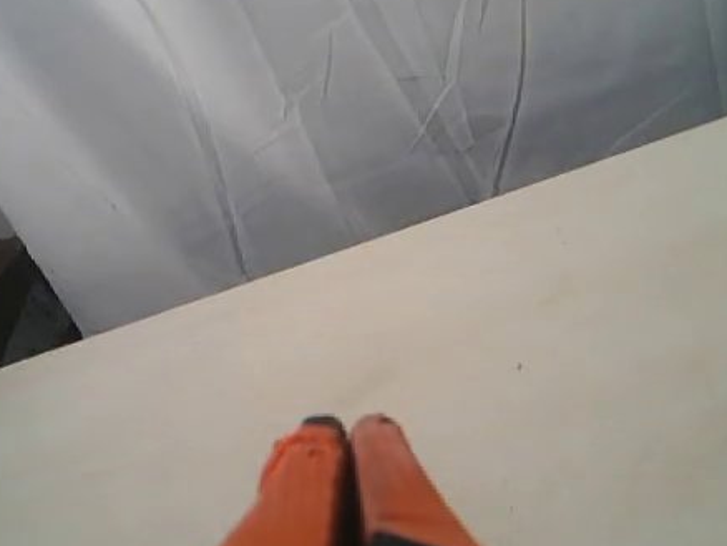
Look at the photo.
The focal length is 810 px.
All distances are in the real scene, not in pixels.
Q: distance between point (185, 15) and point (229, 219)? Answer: From point (185, 15) to point (229, 219) it is 20.7 cm.
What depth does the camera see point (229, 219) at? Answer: From where the picture was taken, point (229, 219) is about 84.6 cm away.
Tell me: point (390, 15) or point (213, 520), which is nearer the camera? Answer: In the depth comparison of point (390, 15) and point (213, 520), the closer one is point (213, 520).
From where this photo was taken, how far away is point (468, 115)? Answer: Point (468, 115) lies at roughly 83.5 cm from the camera.
